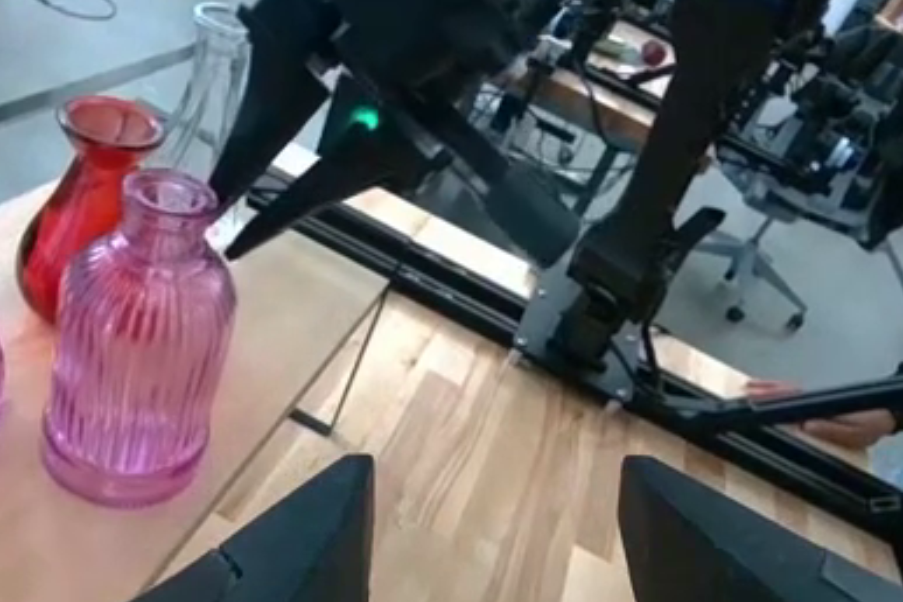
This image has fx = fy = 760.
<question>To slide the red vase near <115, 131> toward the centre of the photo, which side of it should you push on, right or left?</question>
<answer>left</answer>
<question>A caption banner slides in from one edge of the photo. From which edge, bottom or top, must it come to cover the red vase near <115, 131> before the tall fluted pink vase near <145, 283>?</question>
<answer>top</answer>
